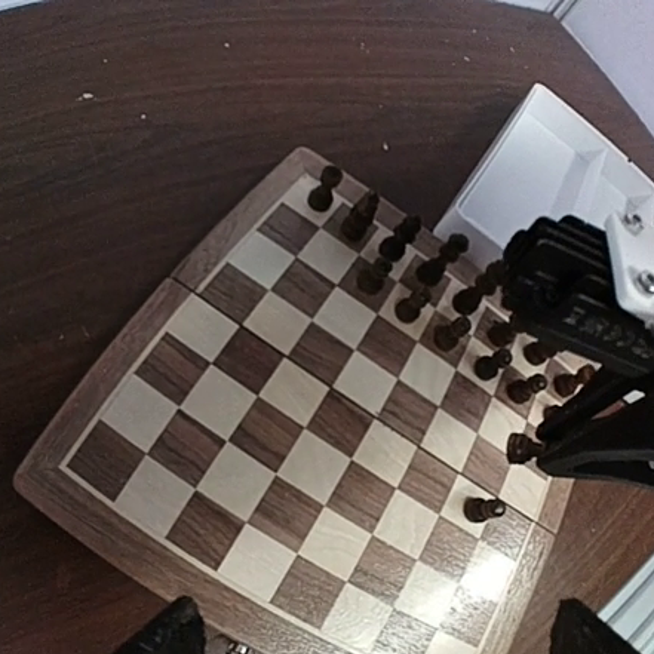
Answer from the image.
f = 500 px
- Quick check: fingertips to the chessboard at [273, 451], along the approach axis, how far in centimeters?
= 15.3
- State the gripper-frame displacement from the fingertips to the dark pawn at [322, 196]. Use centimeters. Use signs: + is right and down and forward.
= [-3.7, -6.3, 26.5]
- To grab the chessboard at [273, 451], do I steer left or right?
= left
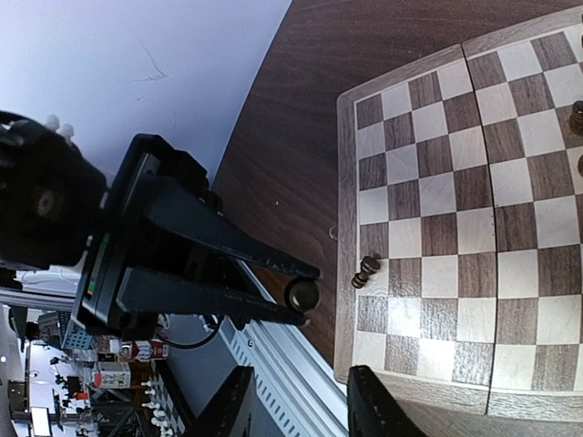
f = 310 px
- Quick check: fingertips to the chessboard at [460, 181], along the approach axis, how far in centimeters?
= 13.3
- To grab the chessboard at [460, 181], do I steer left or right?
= right
